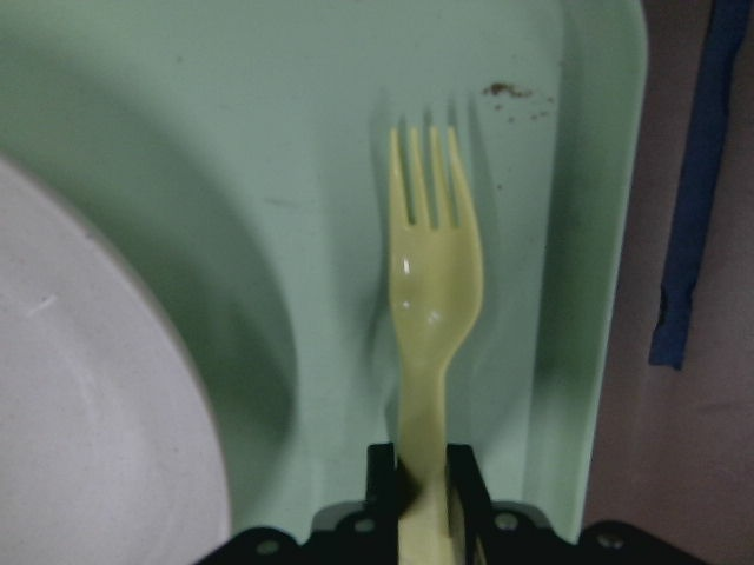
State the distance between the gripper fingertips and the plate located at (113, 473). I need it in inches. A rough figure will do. About 4 inches
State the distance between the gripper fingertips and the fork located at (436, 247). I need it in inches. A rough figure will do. About 3 inches
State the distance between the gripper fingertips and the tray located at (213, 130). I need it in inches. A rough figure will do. About 4 inches
